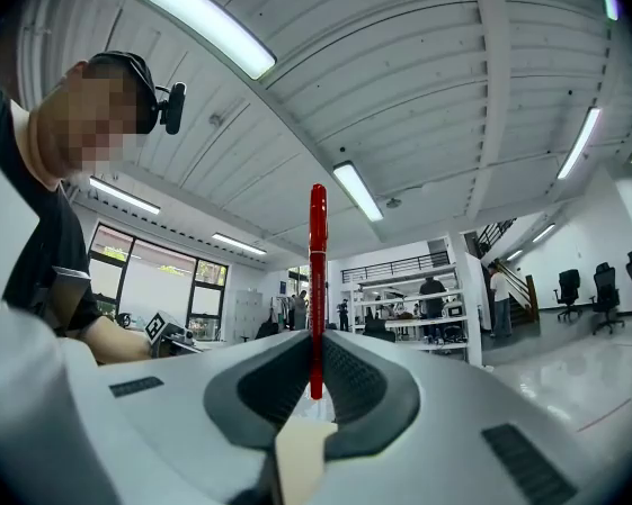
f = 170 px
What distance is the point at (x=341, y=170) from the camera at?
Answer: 1.48 m.
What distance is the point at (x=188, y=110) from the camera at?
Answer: 1.08 m.
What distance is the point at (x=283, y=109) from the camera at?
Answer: 1.21 m.
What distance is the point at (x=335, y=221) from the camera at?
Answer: 3.02 m.
